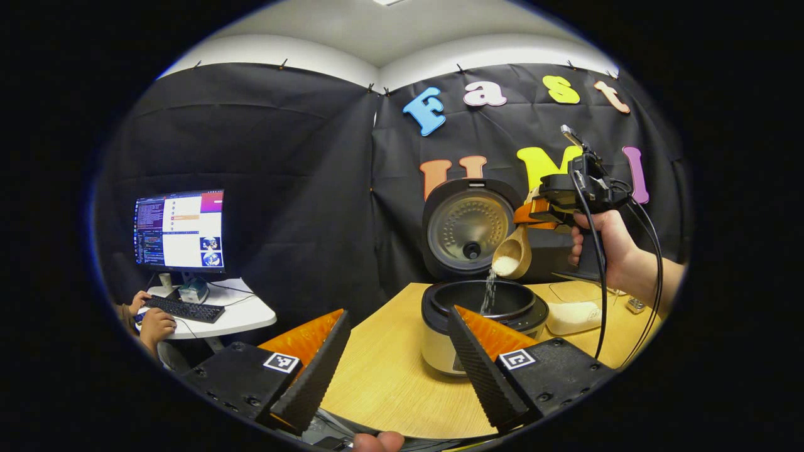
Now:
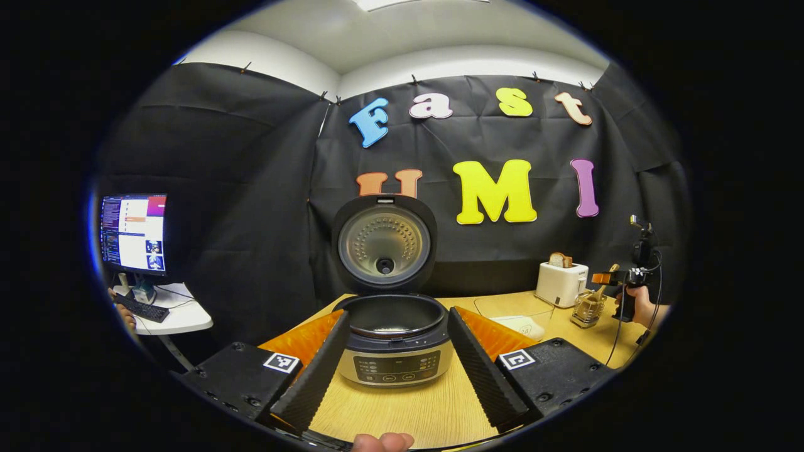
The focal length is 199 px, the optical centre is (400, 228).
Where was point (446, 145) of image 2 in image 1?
[506, 131]
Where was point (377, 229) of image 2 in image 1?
[467, 213]
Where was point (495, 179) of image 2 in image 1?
[558, 165]
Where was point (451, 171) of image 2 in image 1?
[515, 157]
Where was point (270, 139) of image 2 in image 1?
[325, 132]
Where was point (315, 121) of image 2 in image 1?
[367, 112]
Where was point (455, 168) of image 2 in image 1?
[518, 154]
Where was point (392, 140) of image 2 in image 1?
[450, 128]
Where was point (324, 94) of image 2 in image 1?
[371, 86]
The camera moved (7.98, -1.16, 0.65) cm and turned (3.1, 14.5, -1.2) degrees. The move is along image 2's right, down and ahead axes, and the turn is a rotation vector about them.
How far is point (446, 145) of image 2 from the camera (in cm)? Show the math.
In image 1: (506, 131)
Lens distortion: too large to triangulate
Depth ≈ 78.3 cm
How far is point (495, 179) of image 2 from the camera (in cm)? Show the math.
In image 1: (558, 165)
Lens distortion: too large to triangulate
Depth ≈ 70.3 cm
